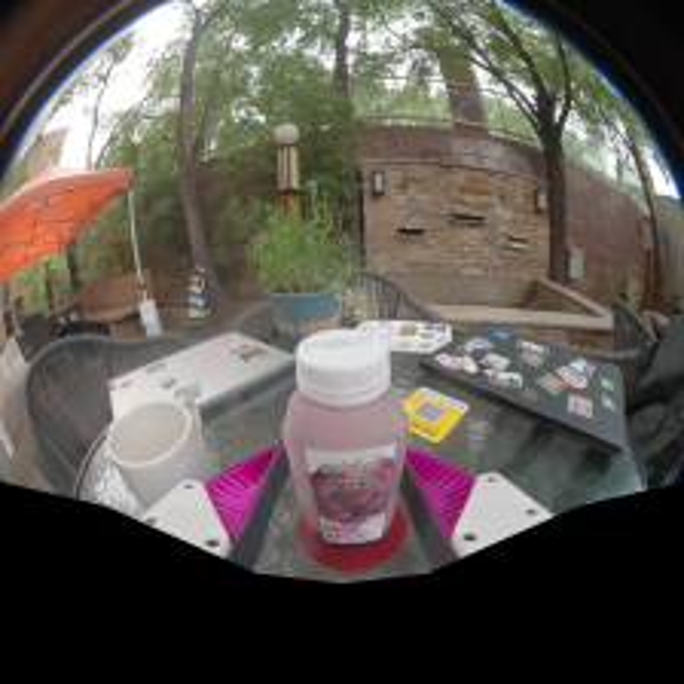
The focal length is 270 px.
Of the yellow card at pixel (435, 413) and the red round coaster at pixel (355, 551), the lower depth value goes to the red round coaster.
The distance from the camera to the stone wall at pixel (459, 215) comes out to 281.5 cm.
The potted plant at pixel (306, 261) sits 45.0 cm from the camera.
